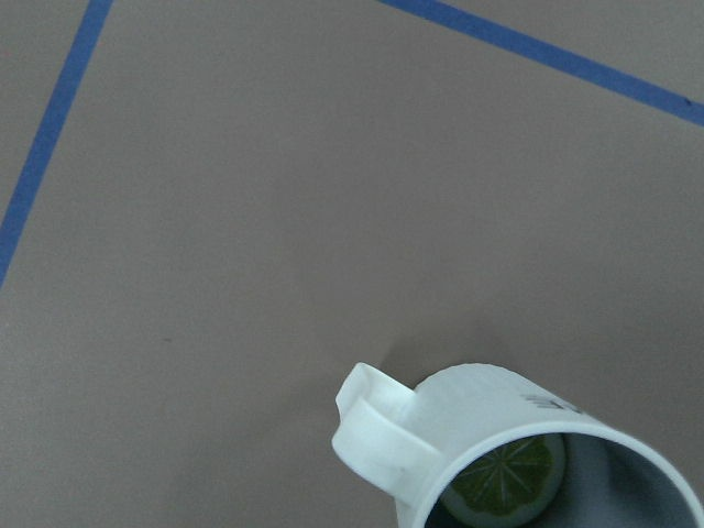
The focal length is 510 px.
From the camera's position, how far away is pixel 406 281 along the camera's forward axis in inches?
9.13

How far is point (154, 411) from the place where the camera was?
23.0cm

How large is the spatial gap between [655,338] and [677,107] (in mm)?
107

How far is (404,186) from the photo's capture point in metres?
0.23

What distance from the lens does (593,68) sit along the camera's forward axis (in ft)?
0.77

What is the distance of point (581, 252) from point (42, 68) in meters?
0.26

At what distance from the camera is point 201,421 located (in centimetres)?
23.0

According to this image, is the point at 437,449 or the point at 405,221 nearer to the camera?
the point at 437,449

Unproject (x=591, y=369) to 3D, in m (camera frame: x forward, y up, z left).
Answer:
(0.233, -0.046, -0.109)

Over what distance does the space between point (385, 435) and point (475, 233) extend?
0.11 m

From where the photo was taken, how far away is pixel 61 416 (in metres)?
0.23

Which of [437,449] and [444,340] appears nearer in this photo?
[437,449]

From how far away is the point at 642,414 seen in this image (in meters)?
0.23

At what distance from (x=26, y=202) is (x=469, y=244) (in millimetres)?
201

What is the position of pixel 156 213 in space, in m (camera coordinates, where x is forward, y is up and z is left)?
(0.231, 0.024, 0.088)

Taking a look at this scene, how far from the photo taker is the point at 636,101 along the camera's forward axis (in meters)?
0.23

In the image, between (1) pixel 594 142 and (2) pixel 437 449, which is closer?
(2) pixel 437 449

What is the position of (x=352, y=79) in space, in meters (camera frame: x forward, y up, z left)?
(0.232, 0.085, 0.000)

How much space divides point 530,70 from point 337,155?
0.10 meters

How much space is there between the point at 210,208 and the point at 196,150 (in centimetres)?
2.7

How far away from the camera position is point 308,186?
0.760ft
